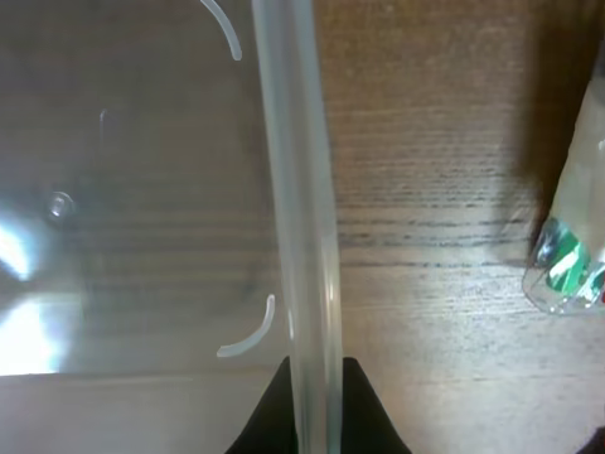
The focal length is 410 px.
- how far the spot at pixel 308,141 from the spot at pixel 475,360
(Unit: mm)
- About 140mm.
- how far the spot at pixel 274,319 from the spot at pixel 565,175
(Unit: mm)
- About 134mm.
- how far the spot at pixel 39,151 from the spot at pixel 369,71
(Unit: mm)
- About 126mm.
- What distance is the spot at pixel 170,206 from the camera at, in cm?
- About 16.5cm.
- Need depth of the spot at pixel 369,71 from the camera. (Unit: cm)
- About 14.2cm.
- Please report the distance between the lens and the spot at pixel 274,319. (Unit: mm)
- About 190mm.
